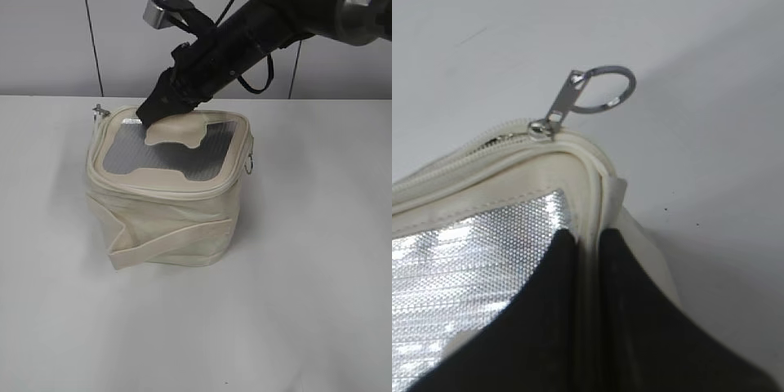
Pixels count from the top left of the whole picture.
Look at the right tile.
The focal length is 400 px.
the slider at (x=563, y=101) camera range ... 28.6 centimetres.
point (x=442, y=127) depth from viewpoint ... 32.0 centimetres.
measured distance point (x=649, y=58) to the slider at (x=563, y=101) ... 6.7 centimetres.
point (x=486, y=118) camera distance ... 30.6 centimetres.
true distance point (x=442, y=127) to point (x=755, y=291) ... 25.3 centimetres.
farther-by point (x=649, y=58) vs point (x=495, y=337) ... 20.1 centimetres.
